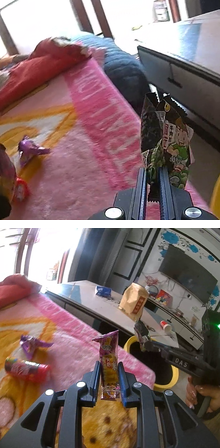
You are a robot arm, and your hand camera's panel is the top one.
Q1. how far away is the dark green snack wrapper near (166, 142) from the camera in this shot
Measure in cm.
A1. 11.9 centimetres.

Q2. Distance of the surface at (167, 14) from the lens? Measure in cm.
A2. 257.6 centimetres.

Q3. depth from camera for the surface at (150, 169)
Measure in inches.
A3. 4.4 inches.

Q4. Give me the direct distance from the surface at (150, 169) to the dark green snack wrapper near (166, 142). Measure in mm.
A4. 20 millimetres.

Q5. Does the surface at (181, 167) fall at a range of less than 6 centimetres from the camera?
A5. No.

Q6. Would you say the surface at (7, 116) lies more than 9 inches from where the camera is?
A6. Yes.

